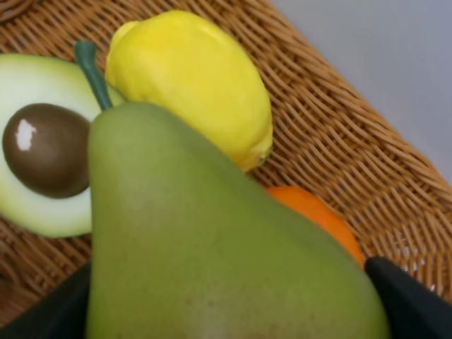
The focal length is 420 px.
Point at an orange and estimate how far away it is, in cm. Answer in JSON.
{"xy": [299, 199], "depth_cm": 18.8}
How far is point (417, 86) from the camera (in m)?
0.205
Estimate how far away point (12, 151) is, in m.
0.151
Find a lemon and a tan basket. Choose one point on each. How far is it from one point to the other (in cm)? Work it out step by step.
Lemon: pixel (173, 60), depth ≈ 17.1 cm
Tan basket: pixel (337, 151), depth ≈ 22.4 cm
Offset in the image plane ≈ 8.7 cm
Depth offset = 22.4 - 17.1 = 5.3 cm
Total distance = √(offset in the image plane² + depth offset²) = √(8.7² + 5.3²) = 10.2 cm
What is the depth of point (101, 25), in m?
0.228
